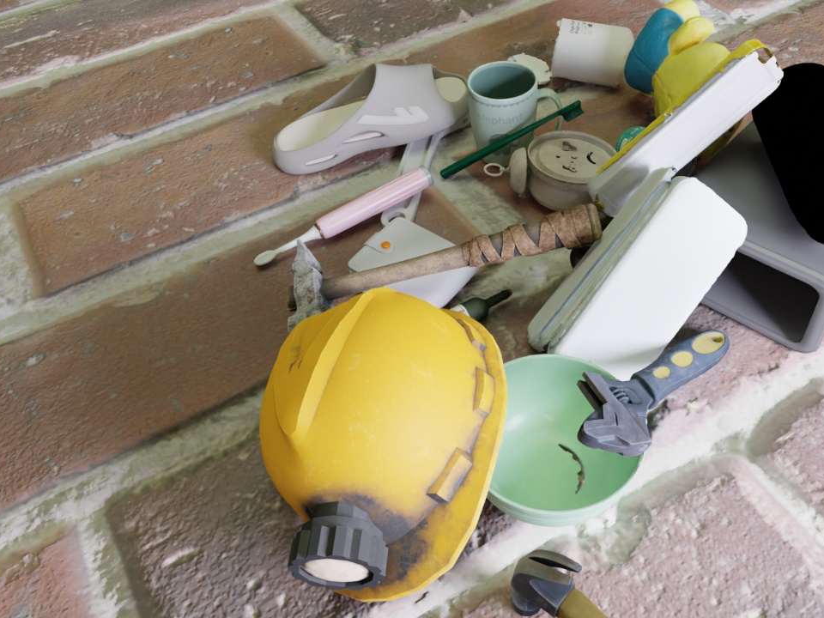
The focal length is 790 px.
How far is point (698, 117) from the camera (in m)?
0.75
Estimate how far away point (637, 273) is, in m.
0.69
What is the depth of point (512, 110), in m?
0.90
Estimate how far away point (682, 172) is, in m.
0.87
